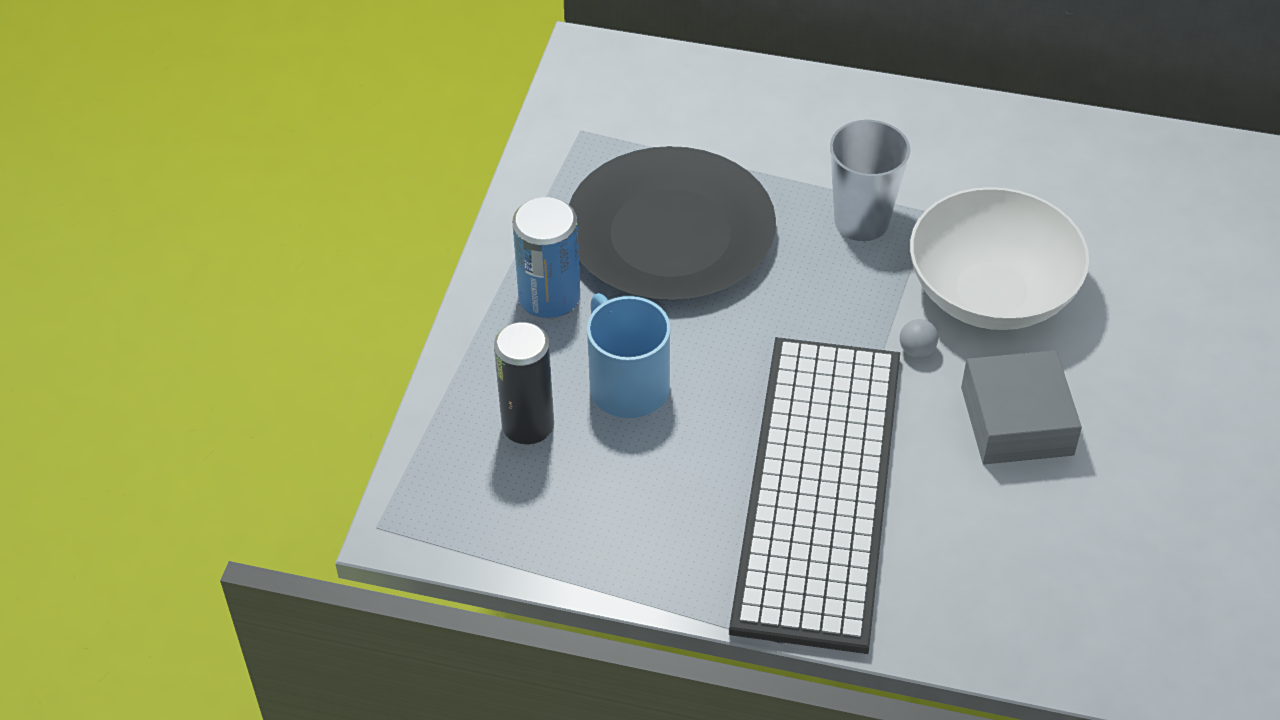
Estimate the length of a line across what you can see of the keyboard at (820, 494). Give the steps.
Physical span ≈ 12.9 cm
Endpoints: (752, 485), (884, 503)
Apparent span = √((884 - 752)² + (503 - 485)²) = 133 px
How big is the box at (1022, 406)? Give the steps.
Physical span ≈ 10.2 cm
Endpoints: (968, 412), (1073, 401)
Apparent span = √((1073 - 968)² + (412 - 401)²) = 106 px
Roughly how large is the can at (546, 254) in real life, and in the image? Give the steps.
Physical span ≈ 13.0 cm
Endpoints: (542, 198), (552, 317)
Apparent span = √((552 - 542)² + (317 - 198)²) = 119 px
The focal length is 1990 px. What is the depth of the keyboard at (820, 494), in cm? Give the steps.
Distance from the camera = focal length × physical span / apparent span = 1990 × 12.9 / 133 = 193.0 cm
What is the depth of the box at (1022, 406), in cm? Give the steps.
Distance from the camera = focal length × physical span / apparent span = 1990 × 10.2 / 106 = 191.5 cm
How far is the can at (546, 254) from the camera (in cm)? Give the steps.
Distance from the camera = focal length × physical span / apparent span = 1990 × 13.0 / 119 = 217.4 cm
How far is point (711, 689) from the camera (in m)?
1.569
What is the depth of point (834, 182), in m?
2.115
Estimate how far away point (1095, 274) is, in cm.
212.9
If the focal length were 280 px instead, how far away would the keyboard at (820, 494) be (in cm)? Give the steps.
Distance from the camera = focal length × physical span / apparent span = 280 × 12.9 / 133 = 27.2 cm
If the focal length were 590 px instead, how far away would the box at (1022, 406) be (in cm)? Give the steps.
Distance from the camera = focal length × physical span / apparent span = 590 × 10.2 / 106 = 56.8 cm
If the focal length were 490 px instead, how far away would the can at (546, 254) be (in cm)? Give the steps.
Distance from the camera = focal length × physical span / apparent span = 490 × 13.0 / 119 = 53.5 cm
